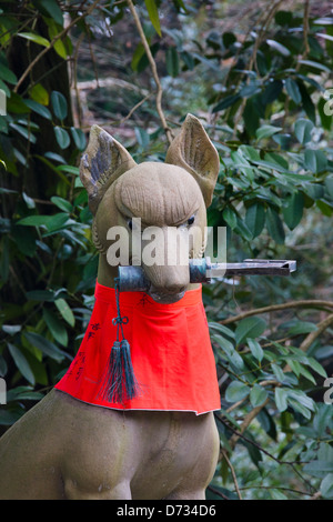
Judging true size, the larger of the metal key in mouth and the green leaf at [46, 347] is the metal key in mouth.
